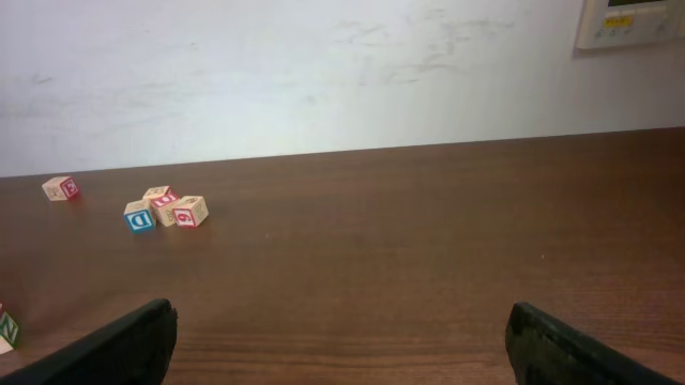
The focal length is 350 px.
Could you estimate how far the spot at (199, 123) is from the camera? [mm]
617 mm
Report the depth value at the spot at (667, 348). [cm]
25.2 cm
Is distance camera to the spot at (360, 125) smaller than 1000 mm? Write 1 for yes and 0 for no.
1
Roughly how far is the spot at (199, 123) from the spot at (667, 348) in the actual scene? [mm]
653 mm
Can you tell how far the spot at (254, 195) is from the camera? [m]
0.517 m
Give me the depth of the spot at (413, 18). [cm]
52.0 cm
